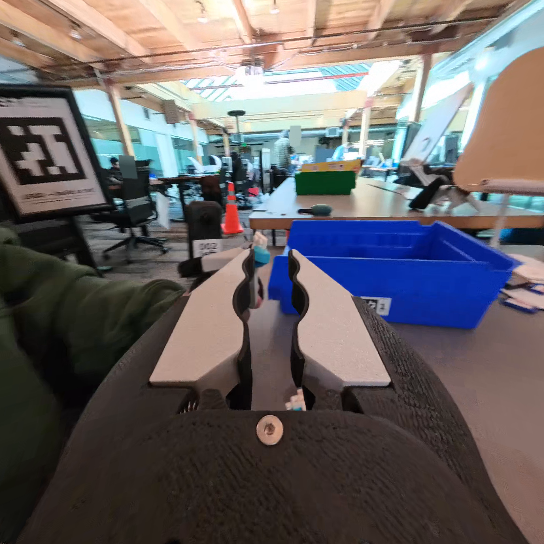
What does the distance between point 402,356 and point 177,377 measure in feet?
0.22

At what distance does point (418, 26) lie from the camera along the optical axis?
4.05m

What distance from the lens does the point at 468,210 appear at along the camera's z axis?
2.095 feet

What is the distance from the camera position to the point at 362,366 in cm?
6.8

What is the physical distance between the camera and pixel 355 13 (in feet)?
14.12

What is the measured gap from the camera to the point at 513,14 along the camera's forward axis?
128.11 inches

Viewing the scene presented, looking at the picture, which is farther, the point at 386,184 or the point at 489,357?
the point at 386,184

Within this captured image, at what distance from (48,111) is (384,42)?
6.64 metres

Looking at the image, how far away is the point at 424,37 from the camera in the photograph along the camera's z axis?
15.209 ft

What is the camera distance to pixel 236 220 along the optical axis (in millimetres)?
3398

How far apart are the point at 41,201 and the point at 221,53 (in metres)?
6.06

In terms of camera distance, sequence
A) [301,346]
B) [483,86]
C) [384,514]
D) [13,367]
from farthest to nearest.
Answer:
[483,86] → [13,367] → [301,346] → [384,514]

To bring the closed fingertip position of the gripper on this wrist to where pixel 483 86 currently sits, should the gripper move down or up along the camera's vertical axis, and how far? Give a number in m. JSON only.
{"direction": "up", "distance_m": 3.914}

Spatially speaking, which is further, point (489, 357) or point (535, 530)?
point (489, 357)

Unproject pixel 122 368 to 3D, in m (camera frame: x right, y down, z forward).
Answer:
(-0.044, 0.028, 0.067)

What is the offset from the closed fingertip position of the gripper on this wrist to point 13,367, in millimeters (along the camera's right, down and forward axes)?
(-256, 108, 73)

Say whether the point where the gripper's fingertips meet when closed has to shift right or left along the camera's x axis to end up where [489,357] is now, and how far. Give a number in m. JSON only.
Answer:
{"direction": "right", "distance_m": 0.252}

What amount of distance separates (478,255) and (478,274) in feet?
0.24

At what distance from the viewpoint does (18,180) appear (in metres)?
0.60

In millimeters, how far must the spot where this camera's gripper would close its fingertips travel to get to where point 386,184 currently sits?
1588

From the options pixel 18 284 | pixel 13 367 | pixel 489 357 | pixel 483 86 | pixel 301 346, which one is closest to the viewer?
pixel 301 346

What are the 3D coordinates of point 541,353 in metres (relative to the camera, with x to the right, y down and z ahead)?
(0.314, 0.095, 0.266)

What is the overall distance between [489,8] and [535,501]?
7.72 metres

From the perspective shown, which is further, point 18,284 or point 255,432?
point 18,284

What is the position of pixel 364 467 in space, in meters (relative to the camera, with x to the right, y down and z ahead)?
(0.018, 0.038, 0.045)

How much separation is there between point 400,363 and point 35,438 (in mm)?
336

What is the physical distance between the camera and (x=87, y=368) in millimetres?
289
